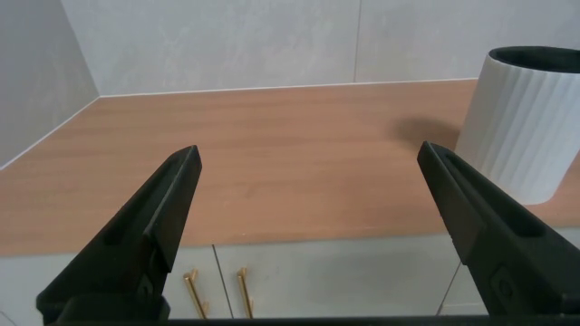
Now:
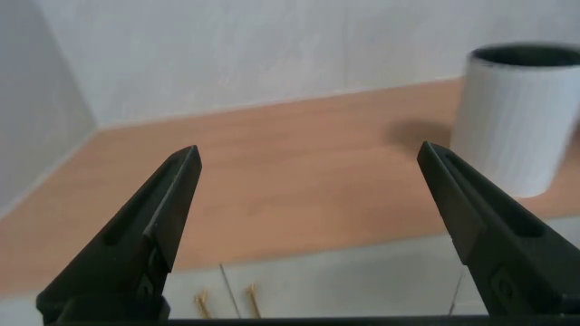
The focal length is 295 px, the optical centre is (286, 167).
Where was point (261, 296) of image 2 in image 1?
[252, 280]
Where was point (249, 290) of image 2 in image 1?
[240, 273]
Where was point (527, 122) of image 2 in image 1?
[541, 127]
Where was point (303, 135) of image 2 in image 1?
[307, 123]
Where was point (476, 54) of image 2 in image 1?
[496, 54]
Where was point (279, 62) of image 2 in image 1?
[289, 48]
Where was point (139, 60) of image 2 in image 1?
[145, 31]
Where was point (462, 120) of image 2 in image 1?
[473, 120]
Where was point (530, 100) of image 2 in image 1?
[547, 104]
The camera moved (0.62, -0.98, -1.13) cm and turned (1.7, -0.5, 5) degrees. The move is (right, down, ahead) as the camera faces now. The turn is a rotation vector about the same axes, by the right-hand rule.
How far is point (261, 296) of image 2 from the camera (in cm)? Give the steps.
Same point in image 1: (252, 280)
Lens distortion: small
With the camera's turn undone = (252, 280) rotated by (-1.7, 0.5, -5) degrees = (265, 293)
Disparity in x = 265 - 261 = 4 px, too small to triangulate
Depth by eye ≈ 45.8 cm
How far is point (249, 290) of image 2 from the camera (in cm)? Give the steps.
Same point in image 1: (240, 273)
Lens distortion: small
With the camera's turn undone = (240, 273) rotated by (-1.7, 0.5, -5) degrees = (252, 286)
Disparity in y = 286 - 290 = -4 px, too small to triangulate
Depth by eye ≈ 44.2 cm
